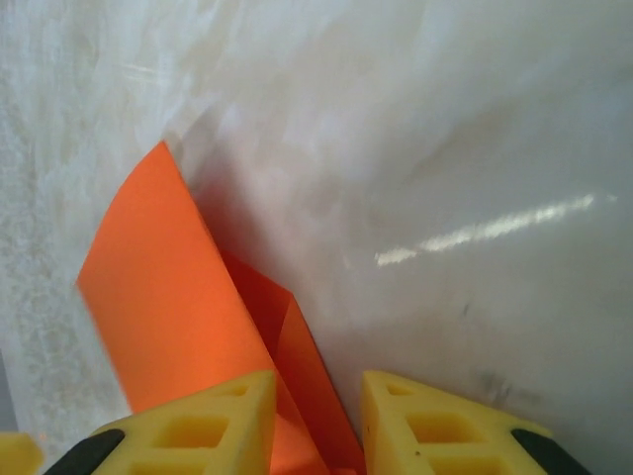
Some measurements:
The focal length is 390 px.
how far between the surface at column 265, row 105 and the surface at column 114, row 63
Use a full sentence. The straight-line distance between the surface at column 265, row 105 and the surface at column 114, row 63 is 99 millimeters.
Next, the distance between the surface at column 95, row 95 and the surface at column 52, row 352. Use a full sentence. From the surface at column 95, row 95 to the surface at column 52, row 352 it is 222 millimeters.
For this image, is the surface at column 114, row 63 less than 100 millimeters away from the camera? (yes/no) No.
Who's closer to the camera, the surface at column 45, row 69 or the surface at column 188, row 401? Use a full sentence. Between the surface at column 45, row 69 and the surface at column 188, row 401, the one that comes first in depth is the surface at column 188, row 401.
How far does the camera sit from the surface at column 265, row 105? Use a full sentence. The distance from the camera to the surface at column 265, row 105 is 107 millimeters.
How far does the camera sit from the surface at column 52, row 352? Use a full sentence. In camera coordinates, the surface at column 52, row 352 has a depth of 301 millimeters.
